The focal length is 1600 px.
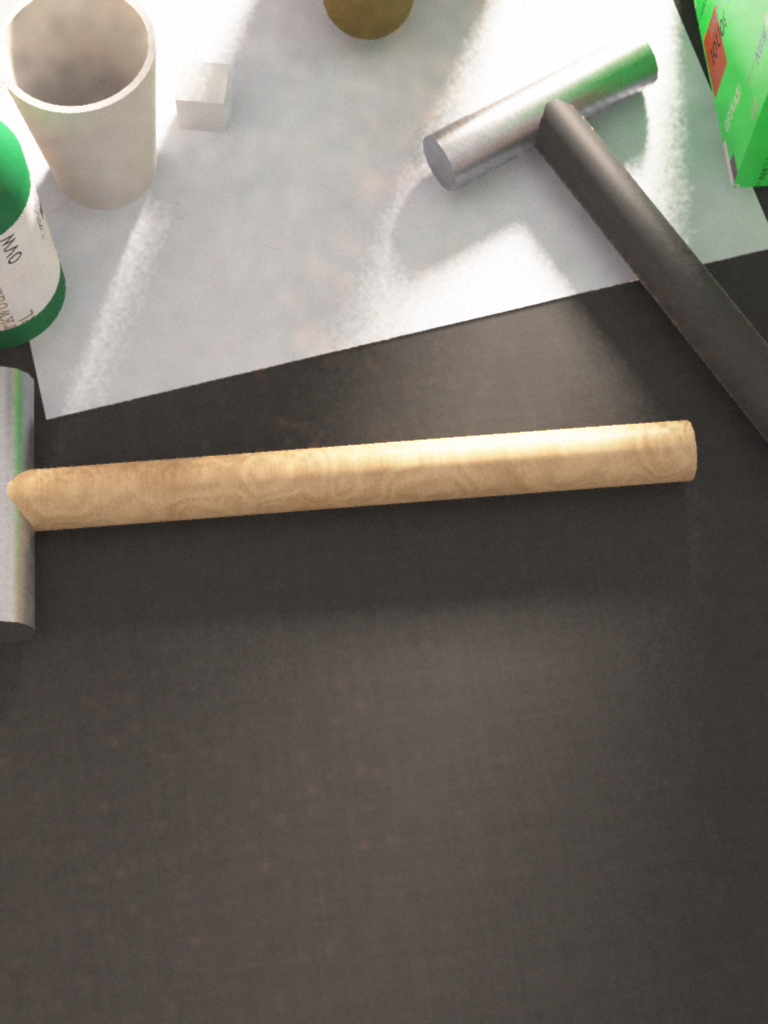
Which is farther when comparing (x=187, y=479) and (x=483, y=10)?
(x=483, y=10)

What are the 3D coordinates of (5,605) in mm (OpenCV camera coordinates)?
(-146, 36, 616)

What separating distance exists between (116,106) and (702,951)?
398mm

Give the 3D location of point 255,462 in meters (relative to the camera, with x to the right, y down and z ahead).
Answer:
(-0.052, -0.020, 0.641)

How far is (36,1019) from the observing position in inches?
22.94

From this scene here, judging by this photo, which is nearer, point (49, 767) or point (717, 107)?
point (49, 767)

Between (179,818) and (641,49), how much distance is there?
393 mm

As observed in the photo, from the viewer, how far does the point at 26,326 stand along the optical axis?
2.224 feet

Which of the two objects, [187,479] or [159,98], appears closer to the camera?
[187,479]

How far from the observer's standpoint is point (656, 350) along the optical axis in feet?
2.267

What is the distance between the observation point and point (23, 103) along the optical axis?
638mm

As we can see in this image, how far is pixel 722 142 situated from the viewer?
73.2cm

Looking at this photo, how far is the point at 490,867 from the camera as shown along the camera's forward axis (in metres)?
0.606

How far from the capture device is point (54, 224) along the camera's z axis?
711mm

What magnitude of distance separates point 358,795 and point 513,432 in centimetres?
16.8

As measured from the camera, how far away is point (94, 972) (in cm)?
58.9

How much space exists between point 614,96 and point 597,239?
68mm
